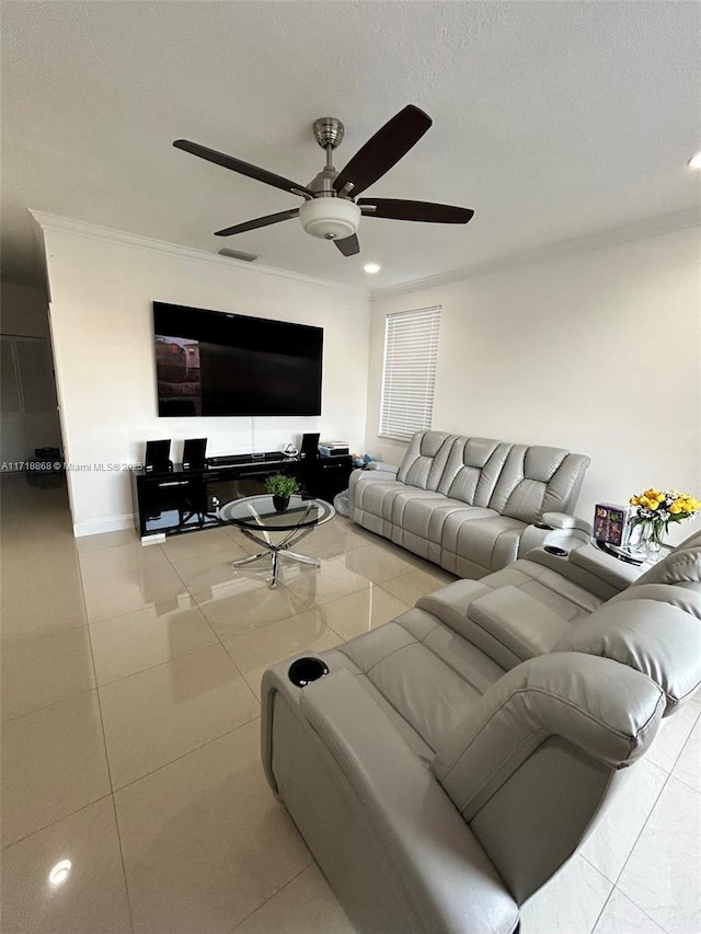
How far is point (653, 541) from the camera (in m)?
2.148
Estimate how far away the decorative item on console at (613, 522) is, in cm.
240.6
